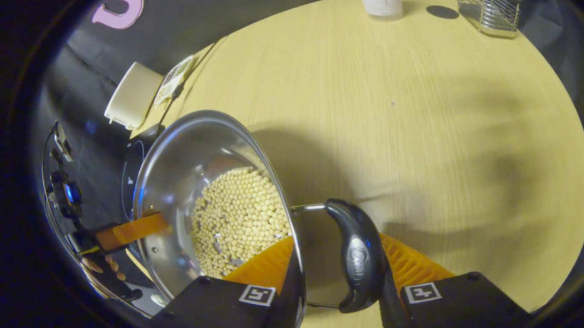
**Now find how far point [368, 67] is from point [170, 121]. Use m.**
Just about 0.457 meters.

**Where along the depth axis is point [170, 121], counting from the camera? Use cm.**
42.7 centimeters.

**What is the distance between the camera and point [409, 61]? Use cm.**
About 17.8 centimeters.

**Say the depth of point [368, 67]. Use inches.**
Around 8.0 inches.

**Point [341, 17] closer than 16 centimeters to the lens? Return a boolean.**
false

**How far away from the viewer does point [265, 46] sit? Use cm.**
Its depth is about 32.5 centimeters.

